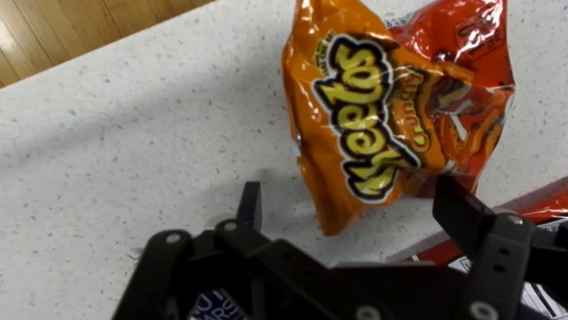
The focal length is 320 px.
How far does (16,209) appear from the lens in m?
0.189

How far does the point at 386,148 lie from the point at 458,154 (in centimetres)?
3.9

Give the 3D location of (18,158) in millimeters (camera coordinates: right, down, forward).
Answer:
(-147, 1, 178)

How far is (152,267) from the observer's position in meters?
0.091

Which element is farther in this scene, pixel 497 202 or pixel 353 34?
pixel 497 202

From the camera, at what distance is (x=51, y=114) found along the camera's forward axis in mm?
169

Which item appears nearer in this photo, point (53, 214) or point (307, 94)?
point (307, 94)

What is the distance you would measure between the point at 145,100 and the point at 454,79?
0.143 metres

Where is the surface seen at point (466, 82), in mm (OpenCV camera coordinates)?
(65, -27, 118)

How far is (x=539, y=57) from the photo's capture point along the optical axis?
16.6 centimetres

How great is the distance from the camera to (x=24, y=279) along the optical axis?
207 mm

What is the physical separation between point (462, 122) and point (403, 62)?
0.040 meters

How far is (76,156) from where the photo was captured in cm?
17.8

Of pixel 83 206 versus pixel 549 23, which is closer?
pixel 549 23

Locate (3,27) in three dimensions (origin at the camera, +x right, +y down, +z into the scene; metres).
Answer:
(-0.817, -0.370, 0.933)

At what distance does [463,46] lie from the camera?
0.128m

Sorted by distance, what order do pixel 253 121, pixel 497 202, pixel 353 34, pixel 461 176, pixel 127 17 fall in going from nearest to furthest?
pixel 353 34
pixel 461 176
pixel 253 121
pixel 497 202
pixel 127 17

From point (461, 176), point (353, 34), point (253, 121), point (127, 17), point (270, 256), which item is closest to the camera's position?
point (270, 256)

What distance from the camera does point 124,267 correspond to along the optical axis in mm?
206

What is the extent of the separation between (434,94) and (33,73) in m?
1.211

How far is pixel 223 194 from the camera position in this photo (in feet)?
0.620

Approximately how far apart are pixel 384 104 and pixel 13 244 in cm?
22.9

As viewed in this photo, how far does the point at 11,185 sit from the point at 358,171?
0.633 feet
